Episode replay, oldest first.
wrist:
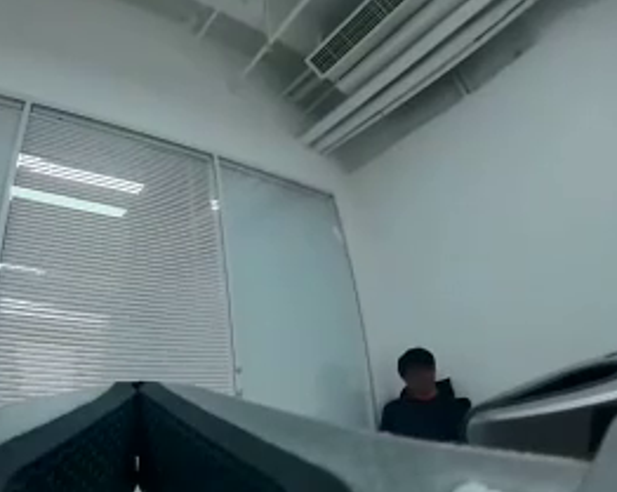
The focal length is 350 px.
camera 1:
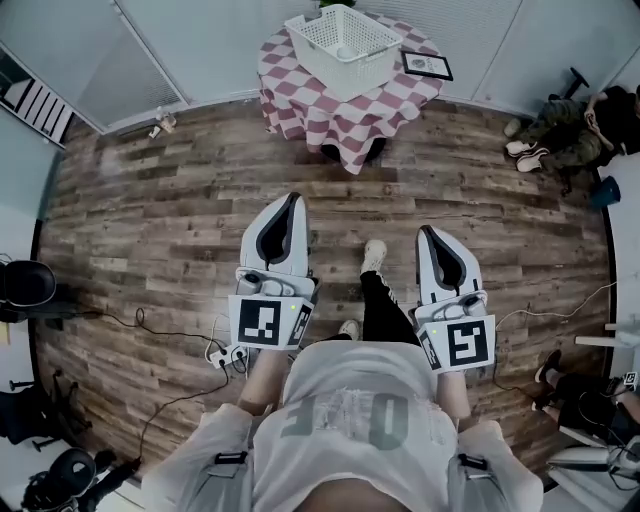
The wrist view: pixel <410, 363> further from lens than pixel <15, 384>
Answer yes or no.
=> yes
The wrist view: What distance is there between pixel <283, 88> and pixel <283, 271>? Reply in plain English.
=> Pixel <283, 88> and pixel <283, 271> sit about 171 centimetres from each other.
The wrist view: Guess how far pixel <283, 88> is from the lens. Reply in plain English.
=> The range from the camera to pixel <283, 88> is 297 centimetres.
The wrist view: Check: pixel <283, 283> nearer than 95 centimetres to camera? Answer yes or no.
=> no
